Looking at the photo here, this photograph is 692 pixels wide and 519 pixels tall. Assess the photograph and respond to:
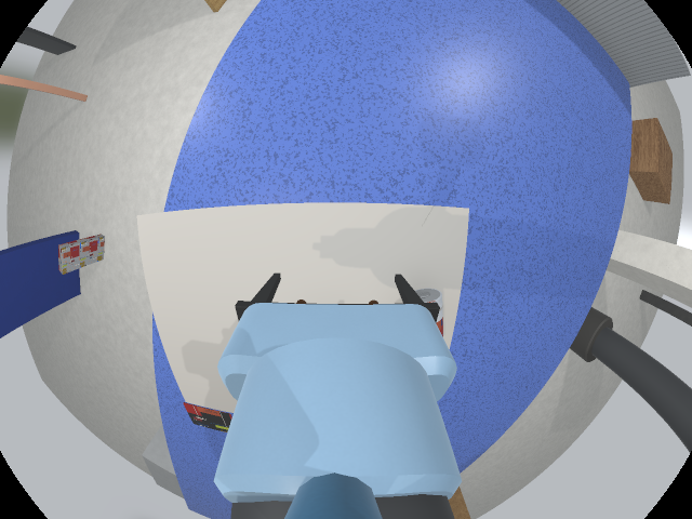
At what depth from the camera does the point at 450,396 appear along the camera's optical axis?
0.893ft

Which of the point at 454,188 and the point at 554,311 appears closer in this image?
the point at 454,188

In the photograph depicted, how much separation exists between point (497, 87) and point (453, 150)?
10.5 cm

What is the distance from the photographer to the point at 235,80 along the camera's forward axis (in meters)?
0.181

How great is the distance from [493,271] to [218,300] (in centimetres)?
29.3

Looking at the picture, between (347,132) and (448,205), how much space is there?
11.5cm

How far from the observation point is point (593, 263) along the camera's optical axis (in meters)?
0.233

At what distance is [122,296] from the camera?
1.127 metres

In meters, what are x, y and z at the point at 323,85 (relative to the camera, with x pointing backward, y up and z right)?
(-0.186, 0.159, -0.020)

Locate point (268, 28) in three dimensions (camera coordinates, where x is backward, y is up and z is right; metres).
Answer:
(-0.166, 0.239, -0.080)

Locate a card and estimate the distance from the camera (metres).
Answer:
(209, 417), 0.280 metres

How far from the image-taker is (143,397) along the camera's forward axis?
1.349 meters

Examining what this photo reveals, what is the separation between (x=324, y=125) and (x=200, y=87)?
123.1 cm

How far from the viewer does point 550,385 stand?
4.532 ft

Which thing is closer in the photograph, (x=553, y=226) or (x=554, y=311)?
(x=553, y=226)

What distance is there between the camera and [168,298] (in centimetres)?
23.3

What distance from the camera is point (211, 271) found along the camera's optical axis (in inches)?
8.88

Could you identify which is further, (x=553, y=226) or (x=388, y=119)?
(x=553, y=226)
